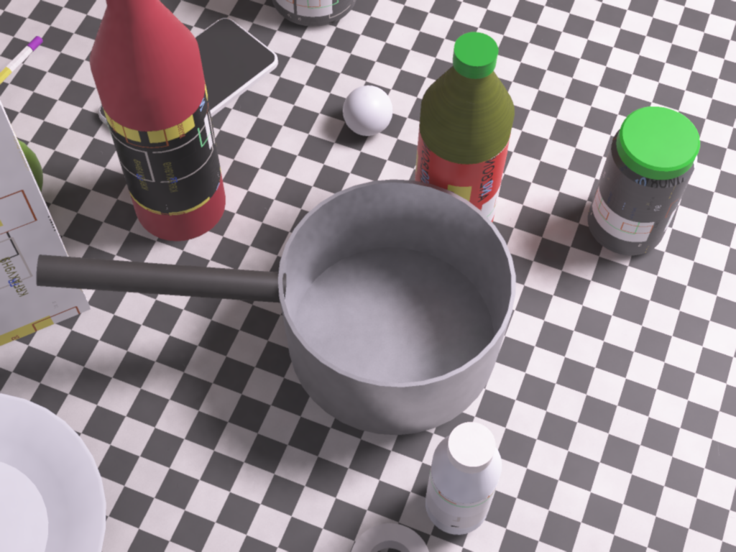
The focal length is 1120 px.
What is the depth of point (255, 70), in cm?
100.3
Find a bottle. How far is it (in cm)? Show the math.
Location: (463, 479)
Endpoints: (429, 471), (496, 484)
Apparent size = sqrt((496 - 429)^2 + (484 - 471)^2) = 68 px
Actual size ≈ 4.5 cm
Depth = focal length * actual size / apparent size = 1120 * 4.5 / 68 = 74.1 cm
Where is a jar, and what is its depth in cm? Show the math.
Location: (643, 180)
Endpoints: (603, 167), (682, 194)
Apparent size = sqrt((682 - 603)^2 + (194 - 167)^2) = 83 px
Actual size ≈ 6.2 cm
Depth = focal length * actual size / apparent size = 1120 * 6.2 / 83 = 83.7 cm
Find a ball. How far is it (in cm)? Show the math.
Location: (367, 111)
Endpoints: (367, 85), (367, 135)
Apparent size = 135 - 85 = 50 px
Actual size ≈ 4.2 cm
Depth = focal length * actual size / apparent size = 1120 * 4.2 / 50 = 94.1 cm
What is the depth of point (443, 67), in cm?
101.8
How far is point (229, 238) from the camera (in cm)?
92.6
